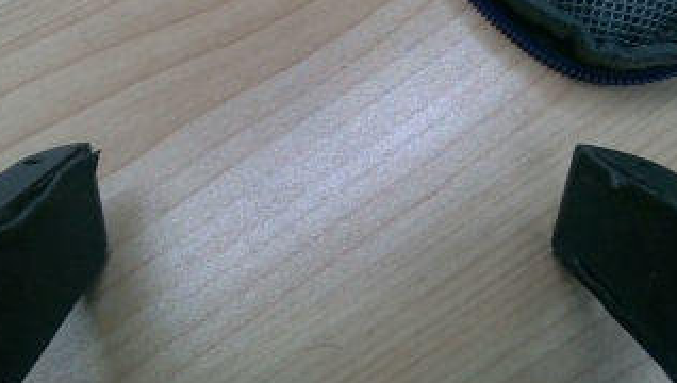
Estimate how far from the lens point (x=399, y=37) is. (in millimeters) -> About 118 millimeters from the camera.
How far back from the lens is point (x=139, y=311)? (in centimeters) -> Looks like 9.1 centimeters.
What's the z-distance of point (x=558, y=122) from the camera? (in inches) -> Its depth is about 4.5 inches.
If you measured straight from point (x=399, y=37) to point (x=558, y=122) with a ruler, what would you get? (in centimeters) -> The distance is about 4.4 centimeters.
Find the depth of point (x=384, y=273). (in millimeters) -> Somewhere near 98 millimeters.
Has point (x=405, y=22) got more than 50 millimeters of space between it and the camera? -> Yes.
